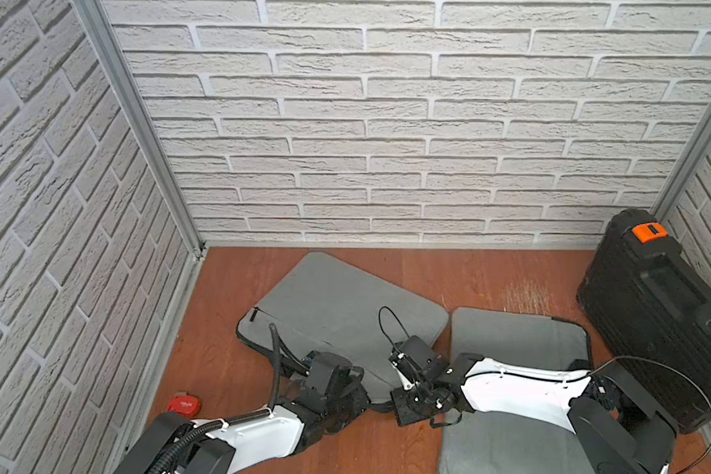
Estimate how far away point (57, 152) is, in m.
0.753
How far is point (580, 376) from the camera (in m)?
0.548
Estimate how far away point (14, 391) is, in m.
0.672
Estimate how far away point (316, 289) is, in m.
1.109
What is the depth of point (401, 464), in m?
0.876
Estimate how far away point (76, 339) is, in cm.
80.5
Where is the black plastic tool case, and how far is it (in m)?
(644, 300), 0.877 m
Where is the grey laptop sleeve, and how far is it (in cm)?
(541, 460), 84.6 cm
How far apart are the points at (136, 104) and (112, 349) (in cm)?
49.3
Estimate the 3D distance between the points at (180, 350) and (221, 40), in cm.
63.6
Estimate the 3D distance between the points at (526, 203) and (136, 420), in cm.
102.1
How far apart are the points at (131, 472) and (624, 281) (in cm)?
85.3
